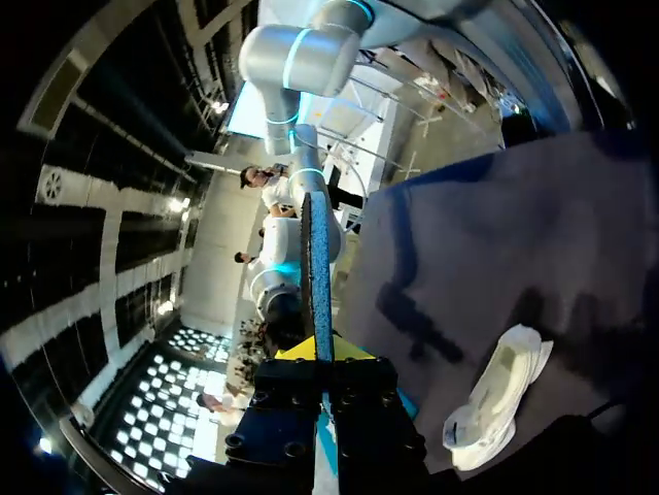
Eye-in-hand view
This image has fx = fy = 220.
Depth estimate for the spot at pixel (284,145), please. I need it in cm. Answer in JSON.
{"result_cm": 54.2}
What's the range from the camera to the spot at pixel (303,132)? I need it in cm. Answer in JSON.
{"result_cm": 54.4}
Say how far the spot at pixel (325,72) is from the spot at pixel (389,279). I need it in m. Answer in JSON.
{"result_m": 0.620}
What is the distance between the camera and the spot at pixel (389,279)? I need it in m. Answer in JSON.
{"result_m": 0.703}
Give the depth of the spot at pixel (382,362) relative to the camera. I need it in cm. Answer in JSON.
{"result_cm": 8.4}
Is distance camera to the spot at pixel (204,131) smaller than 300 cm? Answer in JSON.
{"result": false}
